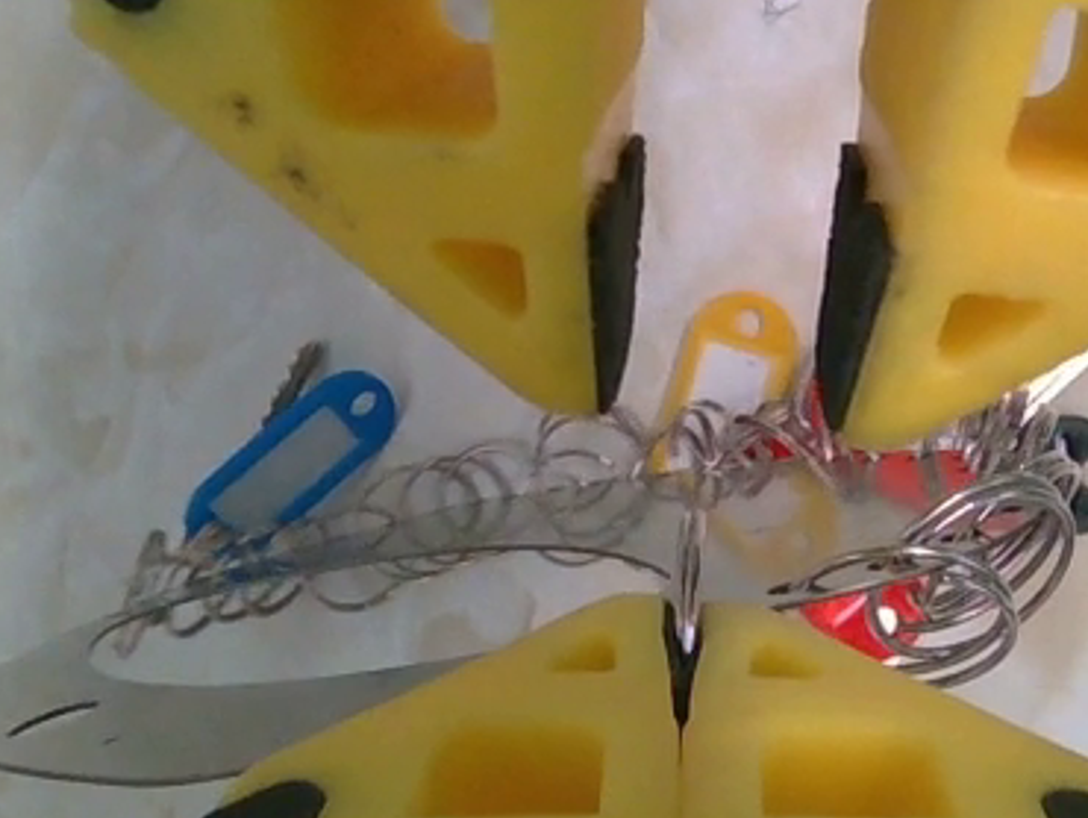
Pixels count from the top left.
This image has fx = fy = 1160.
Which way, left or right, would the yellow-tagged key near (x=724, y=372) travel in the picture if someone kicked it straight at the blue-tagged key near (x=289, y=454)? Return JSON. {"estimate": "left"}
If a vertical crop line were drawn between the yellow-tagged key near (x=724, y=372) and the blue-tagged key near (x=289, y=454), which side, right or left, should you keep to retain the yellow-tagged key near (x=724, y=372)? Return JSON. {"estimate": "right"}
